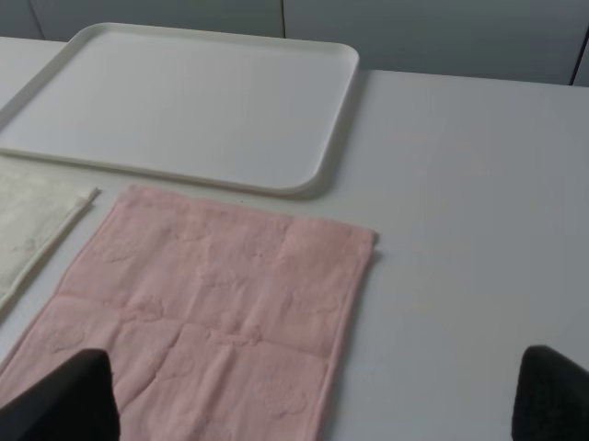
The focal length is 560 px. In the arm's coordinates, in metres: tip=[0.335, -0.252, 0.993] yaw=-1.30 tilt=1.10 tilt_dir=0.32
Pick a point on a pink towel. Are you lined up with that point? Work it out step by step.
Pink towel: at (207, 304)
Spot straight below the gripper: below the image
Error right in the image ≈ -0.084 m
Error up in the image ≈ 0.179 m
Image right, in the arm's axes = (cos(yaw), sin(yaw)) = (cos(-1.30), sin(-1.30)) = (0.267, -0.964)
Image up, in the arm's axes = (-sin(yaw), cos(yaw)) = (0.964, 0.267)
Move = error right * image right + error up * image up = -0.084 * (0.267, -0.964) + 0.179 * (0.964, 0.267) = (0.150, 0.129) m
New position = tip + move = (0.335, -0.252) + (0.150, 0.129) = (0.485, -0.123) m
Length of the move = sqrt(0.150^2 + 0.129^2) = 0.198 m
Lined up (within 0.02 m)? 0.198 >= 0.02, so no
